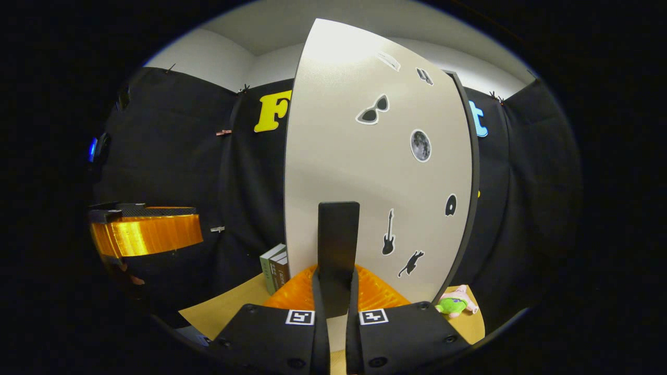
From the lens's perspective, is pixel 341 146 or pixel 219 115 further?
pixel 219 115

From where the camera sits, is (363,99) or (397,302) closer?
(397,302)

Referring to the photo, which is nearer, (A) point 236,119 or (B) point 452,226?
(B) point 452,226

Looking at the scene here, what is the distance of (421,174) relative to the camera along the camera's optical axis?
16.3 centimetres

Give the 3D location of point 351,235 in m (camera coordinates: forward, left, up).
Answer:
(0.120, -0.013, -0.037)

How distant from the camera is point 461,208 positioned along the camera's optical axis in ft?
0.621

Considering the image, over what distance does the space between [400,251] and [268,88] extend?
3.306 feet

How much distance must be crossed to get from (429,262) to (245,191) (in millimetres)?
821

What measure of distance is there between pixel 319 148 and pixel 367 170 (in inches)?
1.91

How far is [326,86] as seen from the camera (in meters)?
0.134

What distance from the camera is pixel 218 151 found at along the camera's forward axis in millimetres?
667

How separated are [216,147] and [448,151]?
0.895 metres

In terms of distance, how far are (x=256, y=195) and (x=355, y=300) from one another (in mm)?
795

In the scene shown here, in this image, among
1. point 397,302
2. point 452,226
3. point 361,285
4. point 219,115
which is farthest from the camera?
point 219,115

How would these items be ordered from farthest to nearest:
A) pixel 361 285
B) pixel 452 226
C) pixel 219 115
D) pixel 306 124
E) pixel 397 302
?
pixel 219 115 > pixel 452 226 > pixel 306 124 > pixel 361 285 > pixel 397 302

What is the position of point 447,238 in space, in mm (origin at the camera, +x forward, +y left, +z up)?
(187, -158, -74)

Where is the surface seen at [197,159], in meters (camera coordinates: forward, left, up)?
(0.543, 0.604, 0.162)

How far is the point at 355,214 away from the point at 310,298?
75 millimetres

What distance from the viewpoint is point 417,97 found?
155mm

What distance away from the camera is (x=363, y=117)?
14.6cm

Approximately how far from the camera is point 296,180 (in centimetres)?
13.2

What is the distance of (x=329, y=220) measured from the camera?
0.119m

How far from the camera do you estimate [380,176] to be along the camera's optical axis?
151mm
